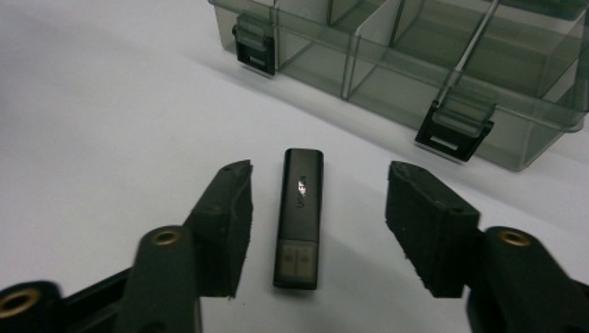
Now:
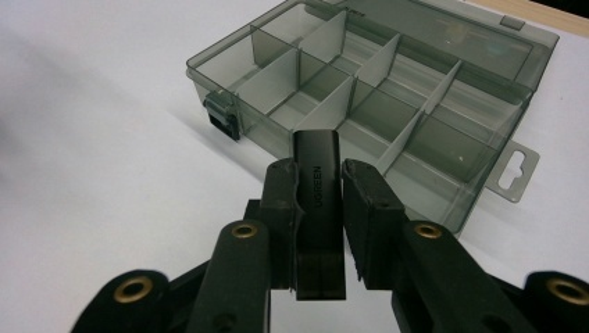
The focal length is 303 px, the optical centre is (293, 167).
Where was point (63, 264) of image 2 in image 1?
[72, 215]
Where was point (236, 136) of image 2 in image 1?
[272, 70]
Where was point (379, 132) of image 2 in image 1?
[428, 60]
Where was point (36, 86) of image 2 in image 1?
[16, 39]
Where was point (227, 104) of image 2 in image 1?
[264, 23]
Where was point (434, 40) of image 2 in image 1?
out of view
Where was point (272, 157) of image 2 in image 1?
[316, 91]
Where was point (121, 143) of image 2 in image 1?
[131, 87]
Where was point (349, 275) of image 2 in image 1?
hidden
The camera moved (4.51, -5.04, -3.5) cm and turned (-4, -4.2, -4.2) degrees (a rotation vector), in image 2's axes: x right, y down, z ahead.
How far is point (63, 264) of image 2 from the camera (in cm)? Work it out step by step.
Same point in image 1: (72, 215)
Lens distortion: small
With the camera's turn undone = (72, 215) rotated by (4, 4.2, 4.2) degrees = (104, 177)
Shift in y = 177 - 264 = -87 px
Pixels from centre = 177 - 167 = 10 px
Depth = (focal length × move down - pixels from centre × move ahead) / shift = (303 × (-5.04) - 10 × (-3.5)) / (-87) = (-1527.12 - (-35)) / (-87) = -1492.12 / (-87) = 17.2 cm
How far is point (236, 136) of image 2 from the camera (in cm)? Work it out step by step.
Same point in image 1: (272, 70)
Lens distortion: small
With the camera's turn undone = (272, 70) rotated by (4, 4.2, 4.2) degrees = (302, 46)
Shift in y = 46 - 136 = -90 px
Pixels from centre = 46 - 167 = -121 px
Depth = (focal length × move down - pixels from centre × move ahead) / shift = (303 × (-5.04) - (-121) × (-3.5)) / (-90) = (-1527.12 - 423.5) / (-90) = -1950.62 / (-90) = 21.7 cm
